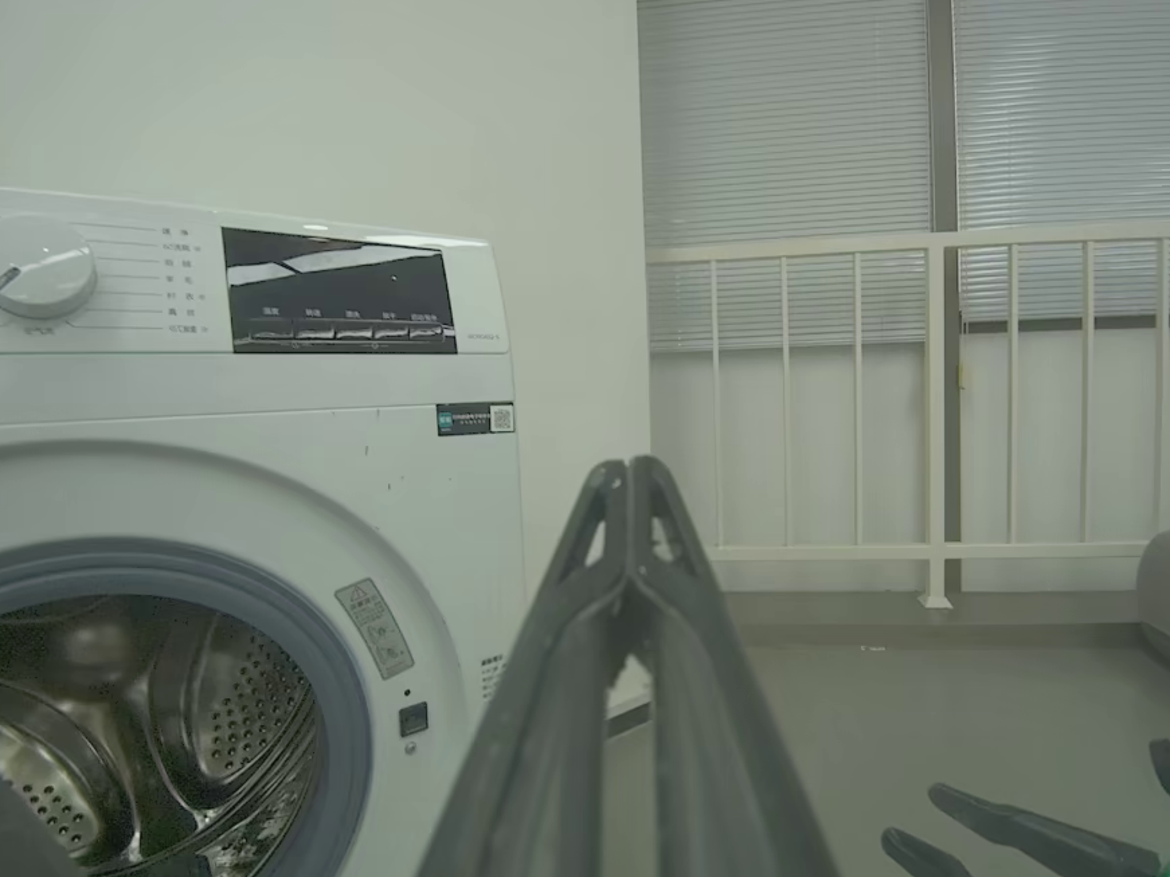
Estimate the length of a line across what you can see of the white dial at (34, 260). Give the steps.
Real size ~ 5.6 cm
Edge pixels: (34, 216), (34, 317)
Apparent size = 317 - 216 = 101 px
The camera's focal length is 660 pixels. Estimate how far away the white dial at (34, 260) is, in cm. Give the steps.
Distance from the camera = focal length * real size / apparent size = 660 * 5.6 / 101 = 36.6 cm
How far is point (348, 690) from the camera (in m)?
0.478
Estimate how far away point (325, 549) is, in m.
0.464
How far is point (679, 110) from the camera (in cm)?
159.7
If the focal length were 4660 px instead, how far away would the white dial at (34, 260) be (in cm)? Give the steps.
Distance from the camera = focal length * real size / apparent size = 4660 * 5.6 / 101 = 258.4 cm
